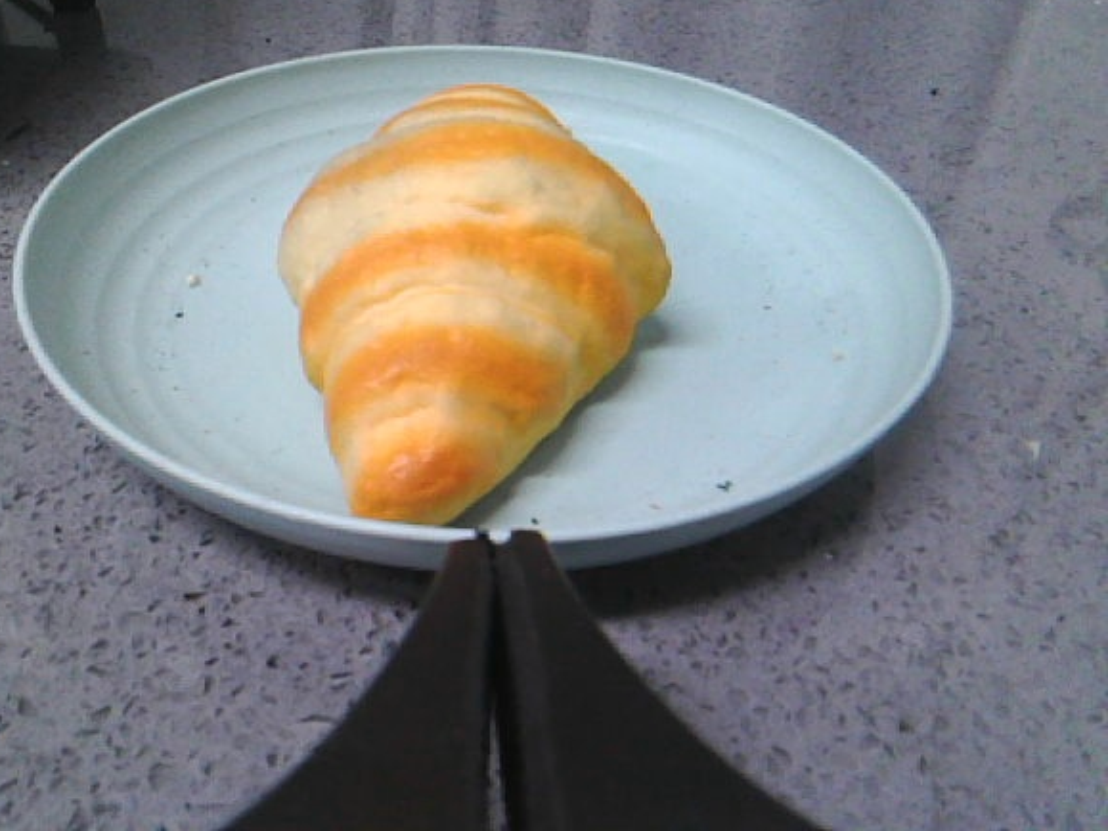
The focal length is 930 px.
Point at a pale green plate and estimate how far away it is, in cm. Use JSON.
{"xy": [800, 334], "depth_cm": 22.2}
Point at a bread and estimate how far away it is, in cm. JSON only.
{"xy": [456, 303], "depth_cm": 17.2}
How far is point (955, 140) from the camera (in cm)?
32.1
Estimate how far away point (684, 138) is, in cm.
27.9
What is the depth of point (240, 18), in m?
0.393
